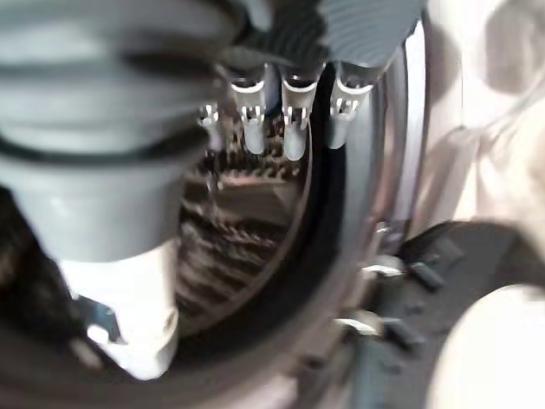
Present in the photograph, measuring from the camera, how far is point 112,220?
6.0cm

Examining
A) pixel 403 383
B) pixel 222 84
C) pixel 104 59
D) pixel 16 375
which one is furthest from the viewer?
pixel 403 383

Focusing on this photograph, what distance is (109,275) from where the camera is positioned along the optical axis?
67mm

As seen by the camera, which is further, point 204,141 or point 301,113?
point 301,113

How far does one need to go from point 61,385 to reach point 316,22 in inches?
8.13

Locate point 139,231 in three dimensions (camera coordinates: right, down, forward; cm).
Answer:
(-3.2, 0.7, 6.5)

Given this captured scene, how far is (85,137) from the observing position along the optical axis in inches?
2.01

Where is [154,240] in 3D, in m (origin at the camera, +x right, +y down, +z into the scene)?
(-0.030, 0.009, 0.069)

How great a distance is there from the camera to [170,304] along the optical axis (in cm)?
8.1

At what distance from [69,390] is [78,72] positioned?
179mm

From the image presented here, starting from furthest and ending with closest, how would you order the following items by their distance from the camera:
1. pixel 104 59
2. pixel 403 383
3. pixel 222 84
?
pixel 403 383, pixel 222 84, pixel 104 59

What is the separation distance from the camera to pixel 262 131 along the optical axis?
169 mm

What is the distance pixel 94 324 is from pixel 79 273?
1.8cm

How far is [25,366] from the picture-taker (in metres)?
0.140

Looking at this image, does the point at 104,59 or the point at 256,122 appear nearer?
the point at 104,59

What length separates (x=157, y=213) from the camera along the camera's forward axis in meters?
0.066

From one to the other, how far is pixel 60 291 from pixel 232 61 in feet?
0.664

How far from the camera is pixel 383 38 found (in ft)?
0.259

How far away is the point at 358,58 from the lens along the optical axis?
0.083 metres

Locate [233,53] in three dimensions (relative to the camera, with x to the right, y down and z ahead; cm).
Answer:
(-1.0, -4.0, 7.4)

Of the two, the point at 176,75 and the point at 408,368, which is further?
the point at 408,368
